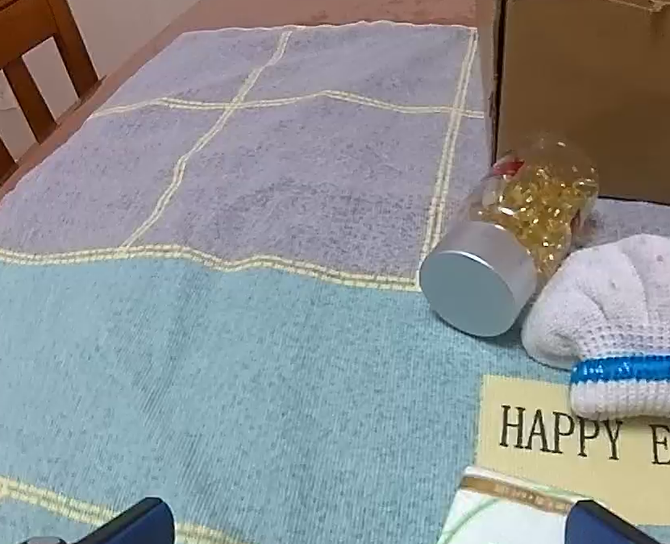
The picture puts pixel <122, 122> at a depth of 0.39 m.
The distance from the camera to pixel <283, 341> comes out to 0.23 m.
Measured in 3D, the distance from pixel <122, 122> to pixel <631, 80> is 0.32 m.
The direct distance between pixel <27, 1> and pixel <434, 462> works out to 0.76 m.
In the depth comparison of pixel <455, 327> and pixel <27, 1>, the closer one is pixel <455, 327>.
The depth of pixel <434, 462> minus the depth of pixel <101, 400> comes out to -0.03 m.
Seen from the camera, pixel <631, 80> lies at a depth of 0.23 m.
